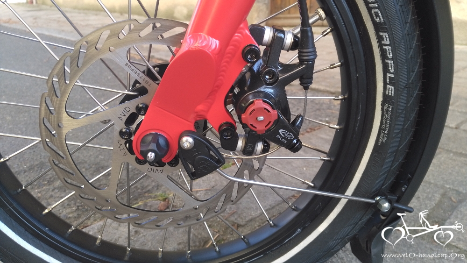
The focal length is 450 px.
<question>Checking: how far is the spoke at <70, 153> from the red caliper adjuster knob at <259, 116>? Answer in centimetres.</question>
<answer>15 cm</answer>
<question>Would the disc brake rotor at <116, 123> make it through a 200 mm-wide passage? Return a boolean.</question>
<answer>True</answer>
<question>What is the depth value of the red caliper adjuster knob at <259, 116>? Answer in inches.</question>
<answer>12 in</answer>
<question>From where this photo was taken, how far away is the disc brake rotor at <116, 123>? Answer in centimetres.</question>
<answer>32 cm</answer>
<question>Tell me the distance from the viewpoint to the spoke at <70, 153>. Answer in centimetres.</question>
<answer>35 cm</answer>
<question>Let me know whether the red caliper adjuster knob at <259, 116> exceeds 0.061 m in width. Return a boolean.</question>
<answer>False</answer>
